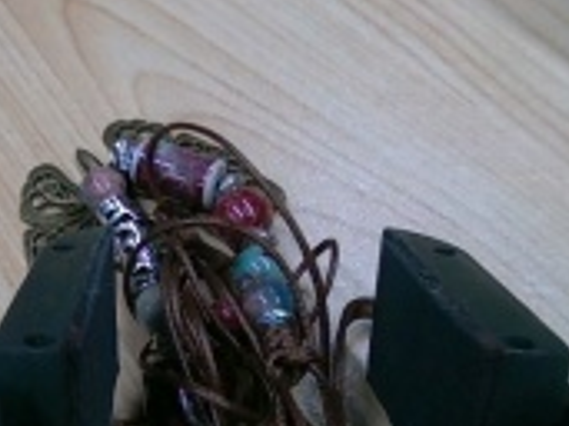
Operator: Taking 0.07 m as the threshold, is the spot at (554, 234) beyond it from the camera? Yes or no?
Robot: Yes
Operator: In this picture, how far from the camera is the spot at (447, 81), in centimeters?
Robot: Approx. 15 cm
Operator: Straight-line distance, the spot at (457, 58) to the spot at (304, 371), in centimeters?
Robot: Approx. 8 cm
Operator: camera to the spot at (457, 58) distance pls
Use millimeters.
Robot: Approx. 152 mm
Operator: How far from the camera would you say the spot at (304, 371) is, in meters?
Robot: Approx. 0.10 m
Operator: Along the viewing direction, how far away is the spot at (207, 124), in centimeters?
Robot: Approx. 14 cm
